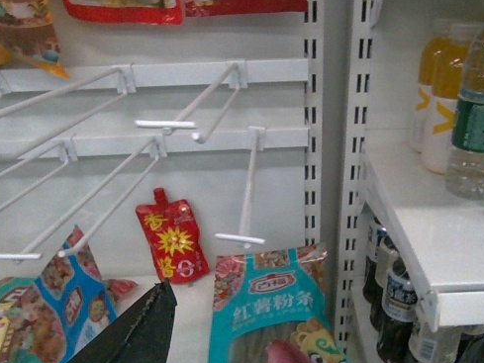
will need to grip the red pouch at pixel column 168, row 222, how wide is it 9 cm
